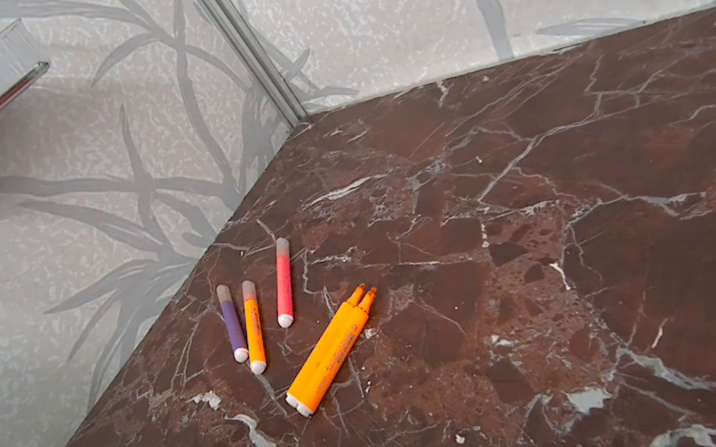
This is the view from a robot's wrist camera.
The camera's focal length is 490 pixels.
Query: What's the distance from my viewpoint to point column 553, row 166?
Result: ~455 millimetres
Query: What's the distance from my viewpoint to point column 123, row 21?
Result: ~683 millimetres
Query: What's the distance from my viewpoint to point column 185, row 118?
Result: ~758 millimetres
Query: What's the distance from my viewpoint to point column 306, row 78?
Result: ~837 millimetres
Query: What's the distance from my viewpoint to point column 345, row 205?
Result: ~594 millimetres
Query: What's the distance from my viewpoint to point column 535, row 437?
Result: ~310 millimetres
